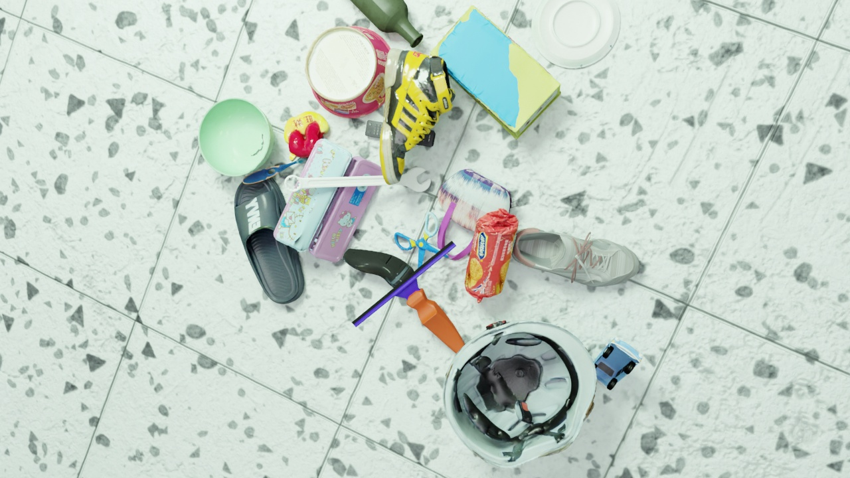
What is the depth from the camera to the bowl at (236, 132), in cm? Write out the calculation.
Edges: (236, 98), (236, 176)
True span across the line of sight ≈ 15.5 cm
Span in pixels = 176 − 98 = 78 px
Focal length ≈ 610 px
Depth = focal length × true span ÷ span in pixels = 610 × 15.5 ÷ 78 = 121.2 cm
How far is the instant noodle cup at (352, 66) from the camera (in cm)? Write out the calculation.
Edges: (347, 26), (347, 118)
True span across the line of sight ≈ 17.4 cm
Span in pixels = 118 − 26 = 92 px
Depth = focal length × true span ÷ span in pixels = 610 × 17.4 ÷ 92 = 115.4 cm
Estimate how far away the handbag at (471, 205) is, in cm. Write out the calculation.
Edges: (498, 184), (438, 246)
True span across the line of sight ≈ 16.2 cm
Span in pixels = √((498 − 438)² + (246 − 184)²) = 86 px
Depth = focal length × true span ÷ span in pixels = 610 × 16.2 ÷ 86 = 114.9 cm
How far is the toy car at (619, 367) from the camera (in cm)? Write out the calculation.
Edges: (629, 345), (598, 380)
True span across the line of sight ≈ 8.2 cm
Span in pixels = √((629 − 598)² + (380 − 345)²) = 47 px
Depth = focal length × true span ÷ span in pixels = 610 × 8.2 ÷ 47 = 106.4 cm
